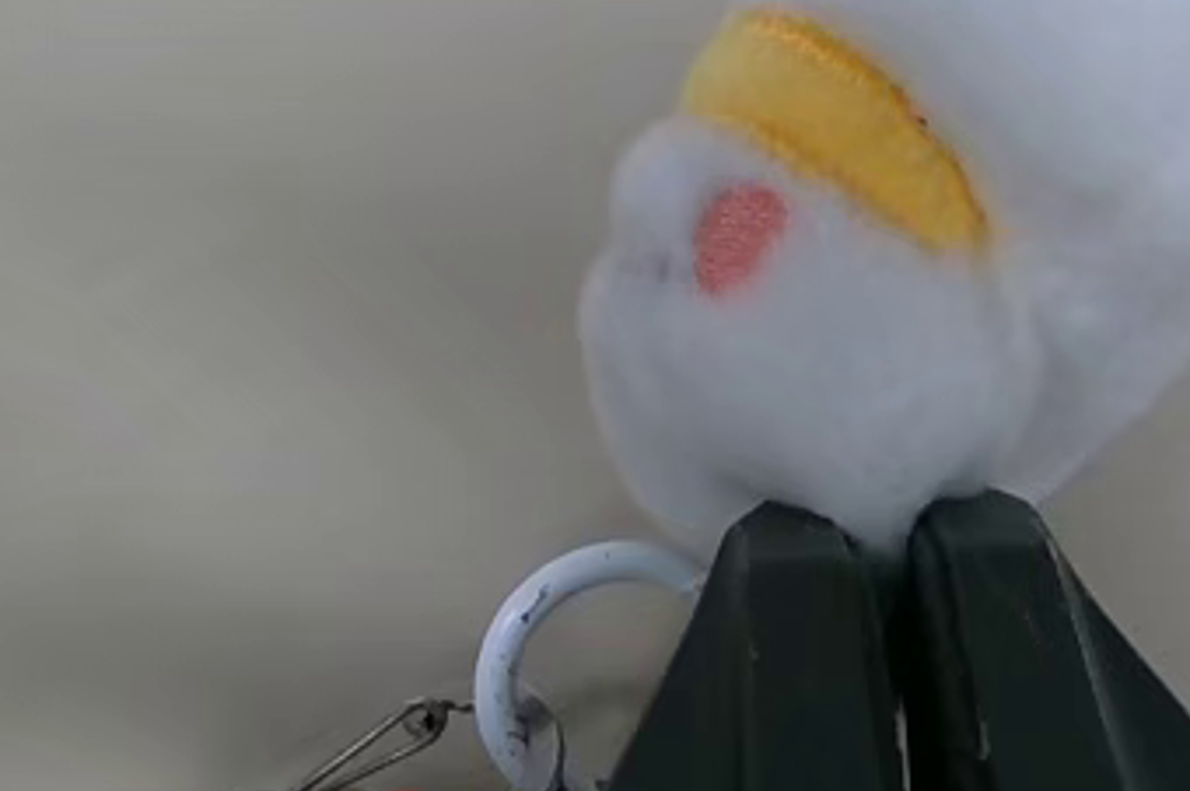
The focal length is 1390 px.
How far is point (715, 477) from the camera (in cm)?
9.1
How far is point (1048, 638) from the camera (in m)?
0.071
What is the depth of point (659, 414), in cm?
9.3
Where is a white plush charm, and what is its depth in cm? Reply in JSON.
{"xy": [978, 169], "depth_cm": 8.8}
